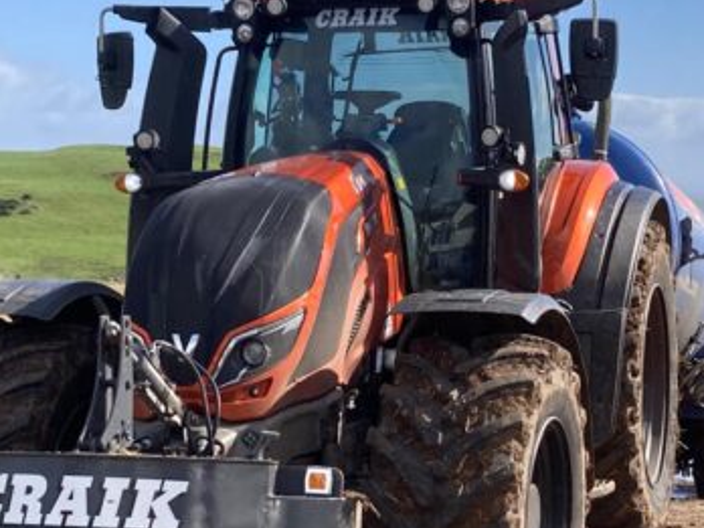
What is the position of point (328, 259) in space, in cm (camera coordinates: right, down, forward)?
(-9, -2, 549)

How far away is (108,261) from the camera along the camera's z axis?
131 feet

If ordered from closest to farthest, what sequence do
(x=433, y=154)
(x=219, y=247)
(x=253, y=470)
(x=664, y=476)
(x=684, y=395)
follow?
(x=253, y=470), (x=219, y=247), (x=433, y=154), (x=664, y=476), (x=684, y=395)

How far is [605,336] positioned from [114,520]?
3.00 m

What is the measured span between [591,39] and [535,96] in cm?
65

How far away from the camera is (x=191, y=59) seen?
7.19 meters

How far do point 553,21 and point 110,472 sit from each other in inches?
153

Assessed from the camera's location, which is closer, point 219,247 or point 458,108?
point 219,247

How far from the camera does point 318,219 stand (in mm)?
5481

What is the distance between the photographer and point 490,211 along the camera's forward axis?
6329 millimetres

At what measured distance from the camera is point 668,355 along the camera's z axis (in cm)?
817

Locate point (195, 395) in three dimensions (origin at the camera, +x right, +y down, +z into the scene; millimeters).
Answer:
(-566, 476, 5138)

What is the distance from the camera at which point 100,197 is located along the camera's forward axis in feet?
206

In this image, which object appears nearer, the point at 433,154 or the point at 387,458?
the point at 387,458

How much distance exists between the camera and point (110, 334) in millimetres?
4869

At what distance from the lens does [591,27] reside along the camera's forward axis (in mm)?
6349

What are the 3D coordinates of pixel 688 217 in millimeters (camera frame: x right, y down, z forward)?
(2436, -339, 10103)

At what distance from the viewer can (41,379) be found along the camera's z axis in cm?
575

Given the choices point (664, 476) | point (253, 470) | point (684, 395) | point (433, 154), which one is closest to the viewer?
point (253, 470)

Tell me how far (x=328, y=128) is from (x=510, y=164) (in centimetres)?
94

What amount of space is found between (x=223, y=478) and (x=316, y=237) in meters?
1.23

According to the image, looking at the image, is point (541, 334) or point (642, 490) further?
point (642, 490)

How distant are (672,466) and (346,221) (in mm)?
3500
